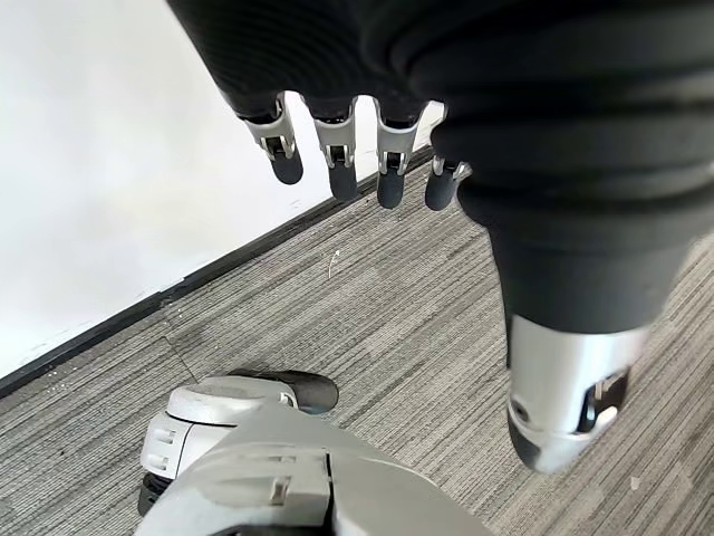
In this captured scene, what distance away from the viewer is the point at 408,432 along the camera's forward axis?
0.632 metres

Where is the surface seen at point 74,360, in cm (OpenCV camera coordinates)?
(-43.3, 10.9, 52.3)

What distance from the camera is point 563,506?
0.681 metres

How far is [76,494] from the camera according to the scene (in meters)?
0.503

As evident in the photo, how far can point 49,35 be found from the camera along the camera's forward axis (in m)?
0.228

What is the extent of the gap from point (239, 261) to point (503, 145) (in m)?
0.587

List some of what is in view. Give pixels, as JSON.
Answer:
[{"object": "white wall panel", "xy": [100, 168]}]

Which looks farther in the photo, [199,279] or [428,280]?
[428,280]

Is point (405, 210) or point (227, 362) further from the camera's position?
point (405, 210)

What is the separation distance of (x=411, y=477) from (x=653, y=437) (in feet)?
2.983

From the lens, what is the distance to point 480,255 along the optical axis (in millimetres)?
726

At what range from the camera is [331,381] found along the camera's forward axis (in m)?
0.610

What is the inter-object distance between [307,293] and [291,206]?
0.503 feet

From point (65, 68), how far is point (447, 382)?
2.138 ft

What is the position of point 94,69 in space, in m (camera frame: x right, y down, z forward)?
(-0.201, -0.161, 0.260)

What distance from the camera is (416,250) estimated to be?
69.1cm

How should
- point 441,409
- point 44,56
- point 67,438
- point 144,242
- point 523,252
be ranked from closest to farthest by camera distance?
point 523,252, point 44,56, point 144,242, point 67,438, point 441,409

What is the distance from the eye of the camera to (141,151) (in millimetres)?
336
